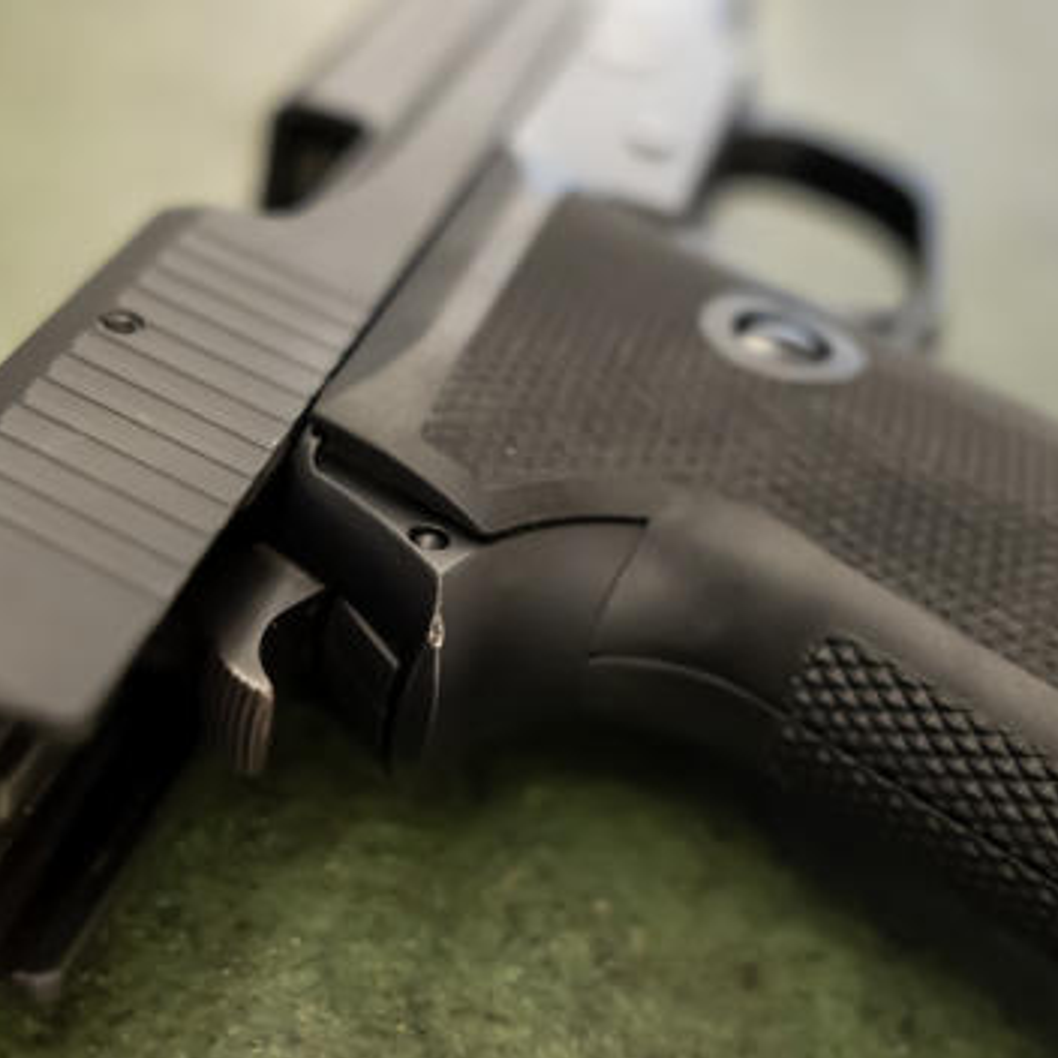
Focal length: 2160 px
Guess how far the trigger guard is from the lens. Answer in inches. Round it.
Close to 9 in.

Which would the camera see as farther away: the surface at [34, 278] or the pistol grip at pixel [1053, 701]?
I think the surface at [34, 278].

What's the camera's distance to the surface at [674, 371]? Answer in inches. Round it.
I'd say 6 in.

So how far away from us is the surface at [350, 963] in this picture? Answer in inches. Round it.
Depth: 6 in.

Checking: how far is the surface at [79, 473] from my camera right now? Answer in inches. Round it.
I'd estimate 5 in.

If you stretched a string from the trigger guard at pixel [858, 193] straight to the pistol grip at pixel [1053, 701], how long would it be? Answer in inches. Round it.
Looks like 4 in.

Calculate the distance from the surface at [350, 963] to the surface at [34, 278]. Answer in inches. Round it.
Best guess: 3 in.

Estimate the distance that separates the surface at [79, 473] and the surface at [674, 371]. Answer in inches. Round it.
Somewhere around 2 in.

